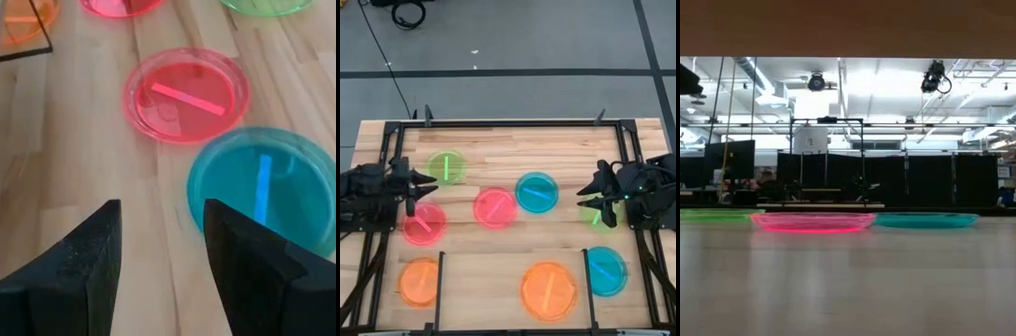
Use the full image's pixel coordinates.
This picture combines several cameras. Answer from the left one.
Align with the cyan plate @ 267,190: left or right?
right
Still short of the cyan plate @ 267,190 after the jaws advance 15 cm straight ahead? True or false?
true
